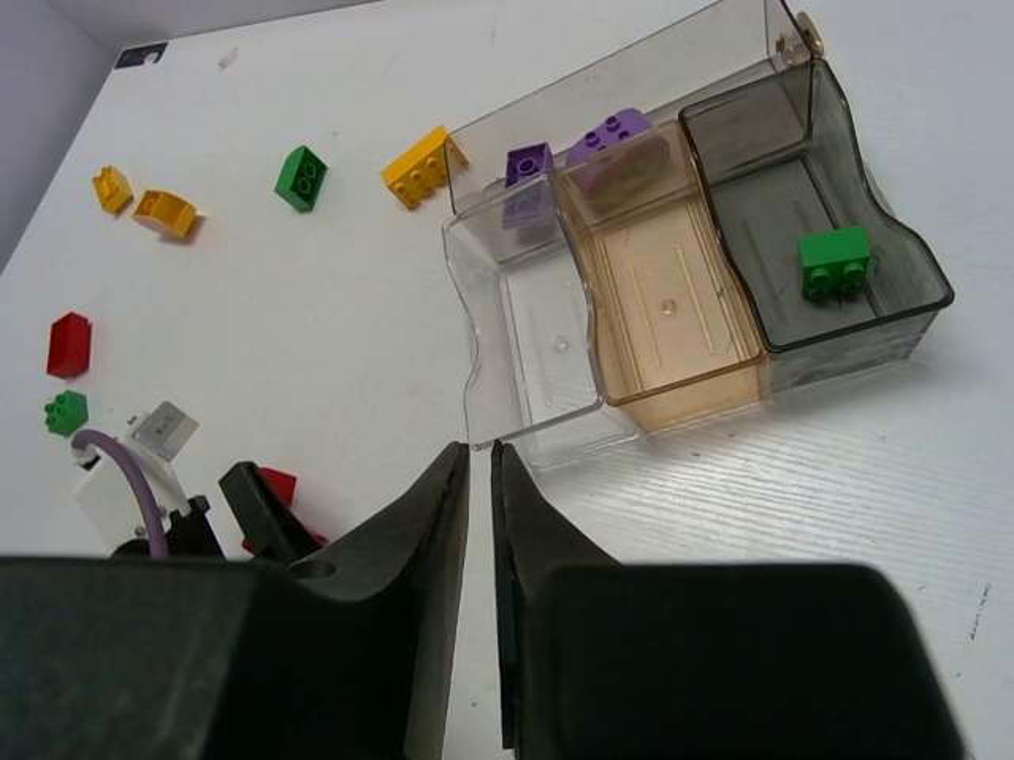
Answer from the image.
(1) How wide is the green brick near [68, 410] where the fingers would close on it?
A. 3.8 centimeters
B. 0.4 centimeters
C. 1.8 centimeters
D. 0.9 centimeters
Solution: A
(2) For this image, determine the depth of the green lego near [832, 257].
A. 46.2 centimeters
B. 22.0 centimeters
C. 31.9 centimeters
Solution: C
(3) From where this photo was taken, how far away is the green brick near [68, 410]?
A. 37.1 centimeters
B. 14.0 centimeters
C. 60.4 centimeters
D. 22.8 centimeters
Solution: C
